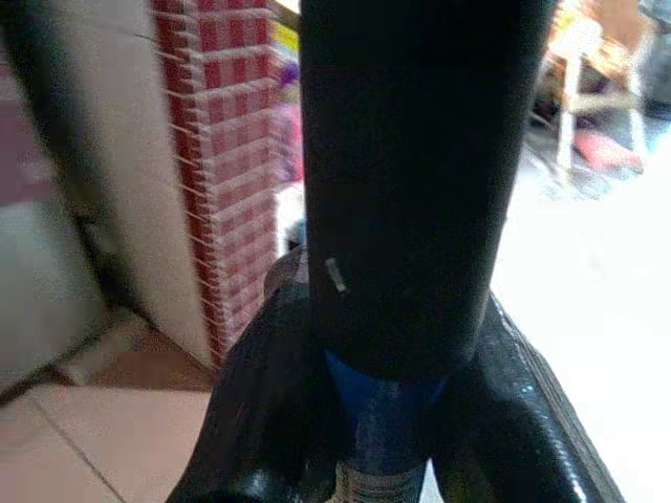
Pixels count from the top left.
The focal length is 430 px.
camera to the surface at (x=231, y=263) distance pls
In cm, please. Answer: 79 centimeters.
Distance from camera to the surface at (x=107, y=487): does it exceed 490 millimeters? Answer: Yep.
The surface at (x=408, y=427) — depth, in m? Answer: 0.06 meters.
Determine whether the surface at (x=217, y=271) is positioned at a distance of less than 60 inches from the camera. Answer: Yep.
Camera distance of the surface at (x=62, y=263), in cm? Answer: 87 centimeters.
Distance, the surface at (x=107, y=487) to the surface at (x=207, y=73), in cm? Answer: 78 centimeters.
